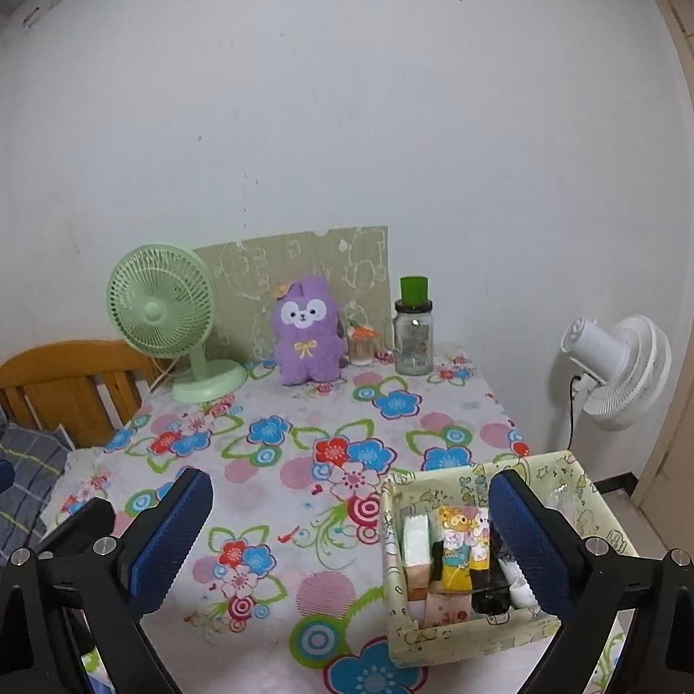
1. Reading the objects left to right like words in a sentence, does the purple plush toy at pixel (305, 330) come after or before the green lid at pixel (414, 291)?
Before
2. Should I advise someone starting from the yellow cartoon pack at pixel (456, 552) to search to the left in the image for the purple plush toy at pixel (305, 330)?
Yes
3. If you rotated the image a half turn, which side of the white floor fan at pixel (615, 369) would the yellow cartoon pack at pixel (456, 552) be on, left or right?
Right
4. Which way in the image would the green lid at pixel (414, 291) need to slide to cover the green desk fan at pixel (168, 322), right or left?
Left
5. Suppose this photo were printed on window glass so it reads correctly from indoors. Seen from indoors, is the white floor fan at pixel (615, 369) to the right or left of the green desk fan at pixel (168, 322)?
Right
